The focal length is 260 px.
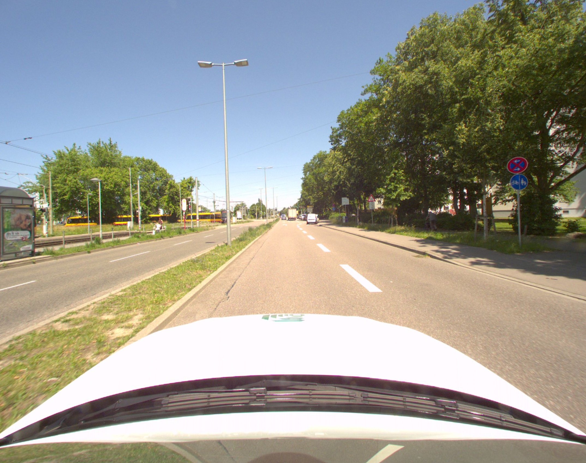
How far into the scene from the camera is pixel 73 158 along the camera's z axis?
54373 millimetres

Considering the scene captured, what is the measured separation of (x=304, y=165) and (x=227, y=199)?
68884 mm

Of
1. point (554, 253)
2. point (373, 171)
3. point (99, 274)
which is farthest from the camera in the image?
point (373, 171)

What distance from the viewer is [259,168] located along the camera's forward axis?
126ft

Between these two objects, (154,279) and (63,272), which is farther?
(63,272)

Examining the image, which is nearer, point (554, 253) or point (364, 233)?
point (554, 253)

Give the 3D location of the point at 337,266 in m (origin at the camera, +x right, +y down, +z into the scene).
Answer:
(1.32, 1.01, 8.16)

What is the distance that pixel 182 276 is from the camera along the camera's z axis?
6.50m

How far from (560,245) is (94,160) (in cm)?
7503

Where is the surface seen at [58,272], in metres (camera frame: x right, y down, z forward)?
(-7.70, 1.31, 8.36)

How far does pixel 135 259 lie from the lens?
1060cm

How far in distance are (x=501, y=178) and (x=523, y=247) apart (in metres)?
3.25

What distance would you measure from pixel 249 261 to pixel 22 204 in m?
10.1

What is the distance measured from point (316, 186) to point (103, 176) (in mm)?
49545

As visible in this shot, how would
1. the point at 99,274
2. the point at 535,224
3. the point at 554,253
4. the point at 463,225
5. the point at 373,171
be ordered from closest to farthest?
the point at 99,274 → the point at 554,253 → the point at 535,224 → the point at 463,225 → the point at 373,171

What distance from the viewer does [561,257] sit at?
340 inches

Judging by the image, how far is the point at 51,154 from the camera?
53.0 metres

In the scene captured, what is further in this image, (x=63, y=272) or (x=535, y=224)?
(x=535, y=224)

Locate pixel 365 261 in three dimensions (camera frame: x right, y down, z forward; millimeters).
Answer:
(2370, 961, 9001)

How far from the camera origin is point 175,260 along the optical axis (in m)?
9.99

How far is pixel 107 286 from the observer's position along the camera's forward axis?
6199 millimetres

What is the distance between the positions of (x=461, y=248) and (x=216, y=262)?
9.47 metres

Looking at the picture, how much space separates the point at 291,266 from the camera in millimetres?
8074
